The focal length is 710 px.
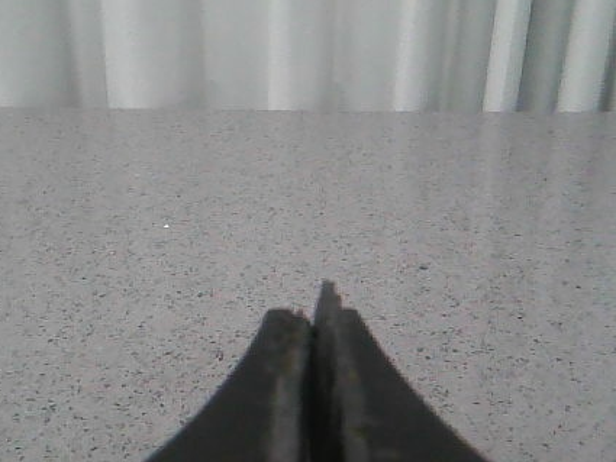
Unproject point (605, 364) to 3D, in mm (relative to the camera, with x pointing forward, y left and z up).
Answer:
(386, -160, -71)

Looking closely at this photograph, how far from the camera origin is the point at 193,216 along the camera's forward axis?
0.539 meters

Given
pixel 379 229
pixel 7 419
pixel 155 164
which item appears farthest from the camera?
pixel 155 164

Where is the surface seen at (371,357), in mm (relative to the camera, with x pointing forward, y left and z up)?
(102, -9, -18)

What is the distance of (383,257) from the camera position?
0.488 meters

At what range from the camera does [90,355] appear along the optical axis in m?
0.389

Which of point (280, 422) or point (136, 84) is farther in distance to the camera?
point (136, 84)

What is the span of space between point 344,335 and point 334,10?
26.91 inches

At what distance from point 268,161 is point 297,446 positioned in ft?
1.863

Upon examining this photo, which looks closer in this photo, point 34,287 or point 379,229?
point 34,287

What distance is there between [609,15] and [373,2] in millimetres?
252

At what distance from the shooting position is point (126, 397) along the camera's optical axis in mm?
361

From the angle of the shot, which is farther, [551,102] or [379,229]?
[551,102]

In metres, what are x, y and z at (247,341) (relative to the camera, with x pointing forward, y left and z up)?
(0.402, 0.034, -0.062)

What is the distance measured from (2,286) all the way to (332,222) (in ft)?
0.751

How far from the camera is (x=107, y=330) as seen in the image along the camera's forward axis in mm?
409

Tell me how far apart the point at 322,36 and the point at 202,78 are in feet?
0.461

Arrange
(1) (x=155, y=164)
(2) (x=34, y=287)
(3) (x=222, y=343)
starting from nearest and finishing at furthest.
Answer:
(3) (x=222, y=343) → (2) (x=34, y=287) → (1) (x=155, y=164)

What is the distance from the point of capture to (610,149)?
26.62 inches

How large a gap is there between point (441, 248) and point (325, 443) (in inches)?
16.18

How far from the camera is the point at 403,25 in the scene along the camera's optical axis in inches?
28.93

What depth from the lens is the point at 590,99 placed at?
2.579ft

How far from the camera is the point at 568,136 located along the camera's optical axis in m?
0.709
